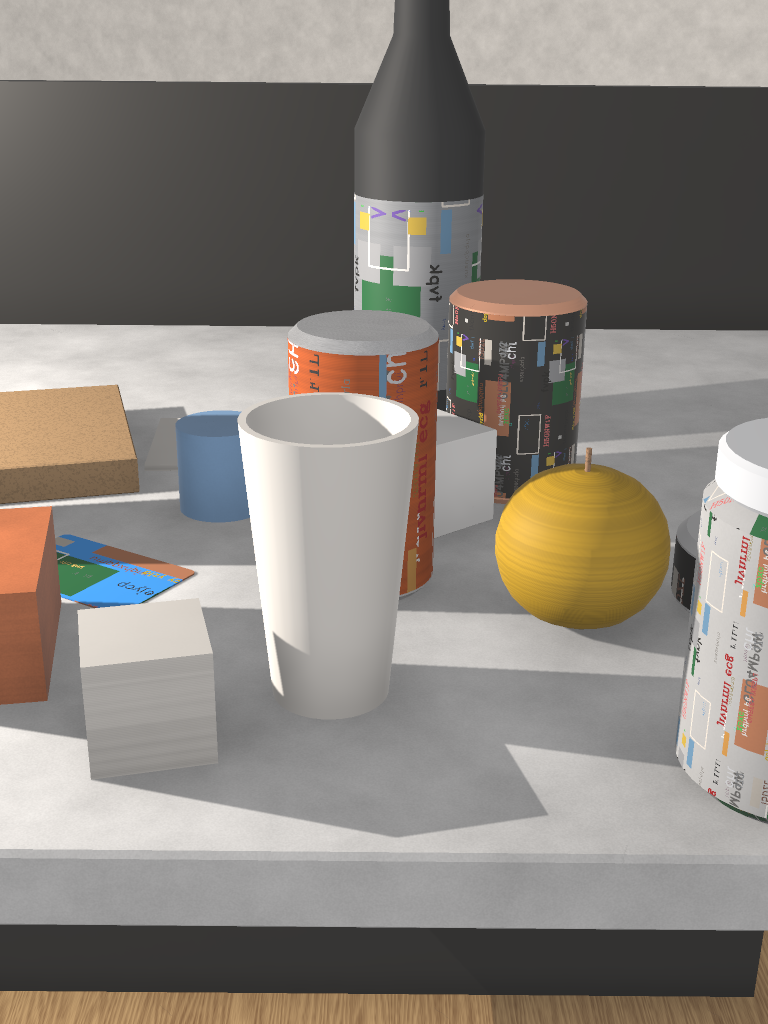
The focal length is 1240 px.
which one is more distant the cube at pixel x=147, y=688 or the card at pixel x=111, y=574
The card

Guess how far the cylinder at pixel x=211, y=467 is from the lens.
63.6 centimetres

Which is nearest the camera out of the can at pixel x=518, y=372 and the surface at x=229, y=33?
The can at pixel x=518, y=372

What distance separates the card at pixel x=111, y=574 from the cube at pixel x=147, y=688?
17.2 centimetres

